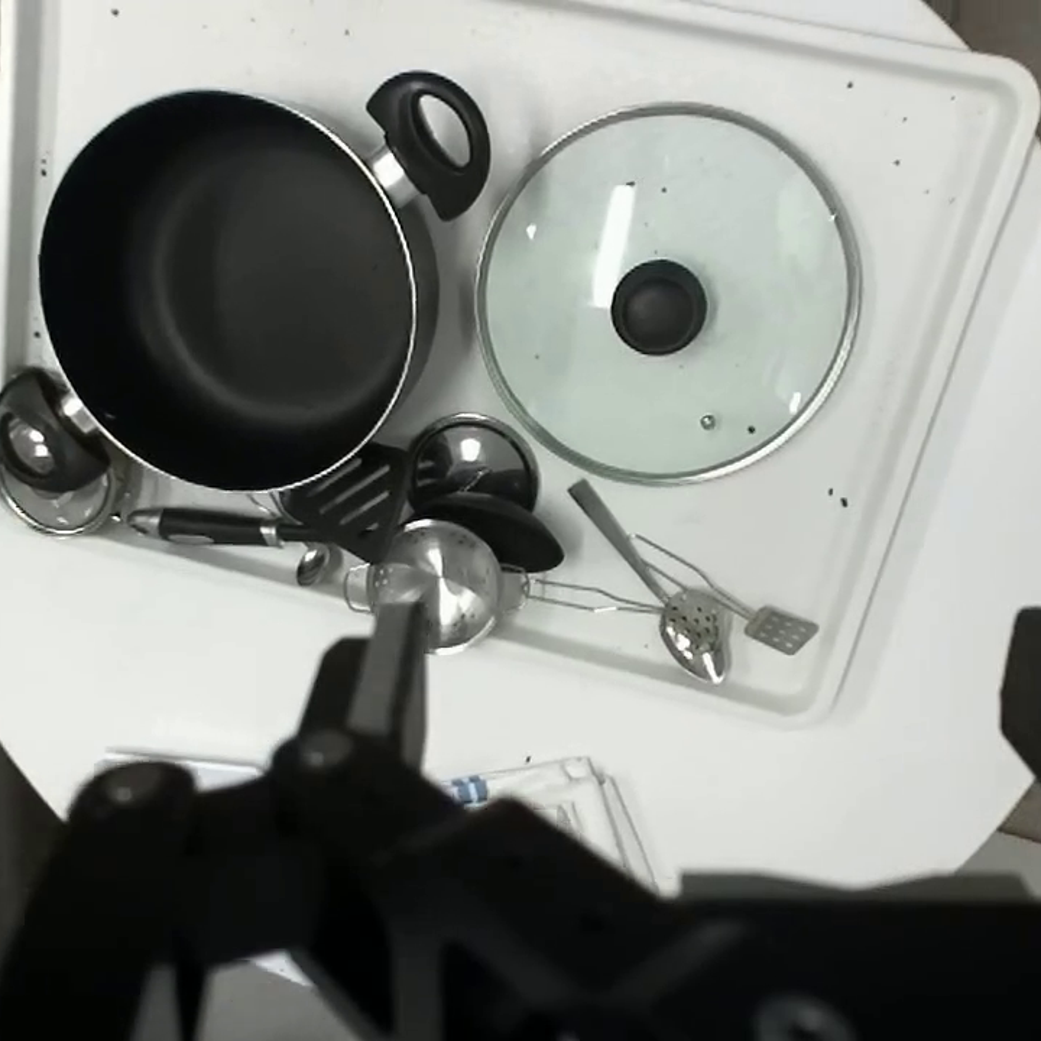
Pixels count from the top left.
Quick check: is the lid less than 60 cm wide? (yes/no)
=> yes
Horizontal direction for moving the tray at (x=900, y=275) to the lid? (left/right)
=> left
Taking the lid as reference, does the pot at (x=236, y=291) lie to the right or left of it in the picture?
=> left
